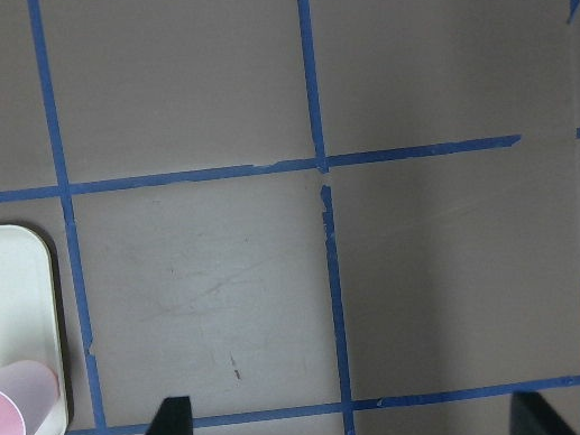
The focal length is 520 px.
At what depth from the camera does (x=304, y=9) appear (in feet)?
1.53

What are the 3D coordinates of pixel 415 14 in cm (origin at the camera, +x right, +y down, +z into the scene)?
(11.3, -18.3, 46.5)

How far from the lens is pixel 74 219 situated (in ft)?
1.62

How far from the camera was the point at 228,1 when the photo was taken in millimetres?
468

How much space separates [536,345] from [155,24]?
1.537 ft

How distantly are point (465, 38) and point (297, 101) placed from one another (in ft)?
0.53

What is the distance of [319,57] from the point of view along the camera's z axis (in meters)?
0.47

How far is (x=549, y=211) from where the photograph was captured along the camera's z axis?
48.2cm

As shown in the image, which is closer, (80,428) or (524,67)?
(524,67)

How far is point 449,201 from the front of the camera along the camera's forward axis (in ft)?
1.58

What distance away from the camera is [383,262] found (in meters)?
0.49

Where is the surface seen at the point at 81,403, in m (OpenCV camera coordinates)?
(-0.203, 0.181, 0.514)

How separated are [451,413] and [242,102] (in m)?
0.36

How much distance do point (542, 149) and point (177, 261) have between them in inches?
14.05

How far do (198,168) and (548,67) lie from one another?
13.16 inches

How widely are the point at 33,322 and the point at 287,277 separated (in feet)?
0.81

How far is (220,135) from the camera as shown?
482 millimetres

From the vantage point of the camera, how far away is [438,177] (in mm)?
481

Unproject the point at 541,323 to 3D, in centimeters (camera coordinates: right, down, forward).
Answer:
(24.3, 10.2, 49.4)

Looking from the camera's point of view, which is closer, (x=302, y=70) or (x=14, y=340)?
(x=302, y=70)
